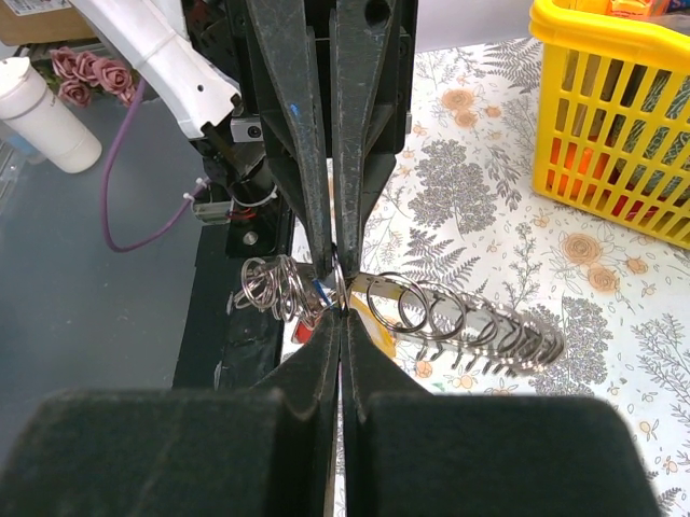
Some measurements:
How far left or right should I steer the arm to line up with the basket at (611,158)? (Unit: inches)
Right by 9.7 in
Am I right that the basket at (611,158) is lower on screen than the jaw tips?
No
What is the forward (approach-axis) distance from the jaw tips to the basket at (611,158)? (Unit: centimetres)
Around 24.4 cm
